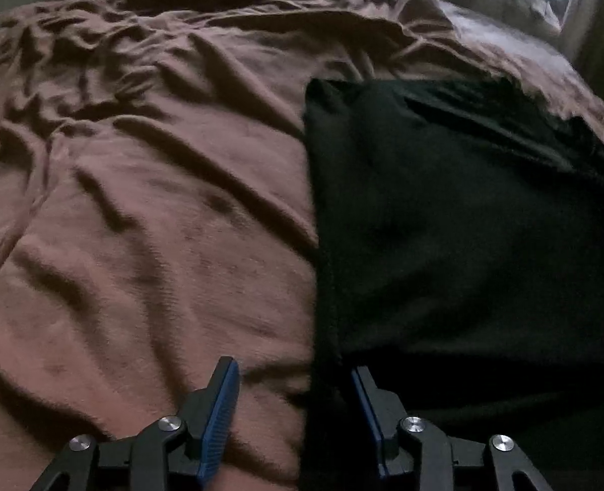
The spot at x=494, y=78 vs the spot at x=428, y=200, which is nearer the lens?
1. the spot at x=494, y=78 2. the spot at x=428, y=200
2
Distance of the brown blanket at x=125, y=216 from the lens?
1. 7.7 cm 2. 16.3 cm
2
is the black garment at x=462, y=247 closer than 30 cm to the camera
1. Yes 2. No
1
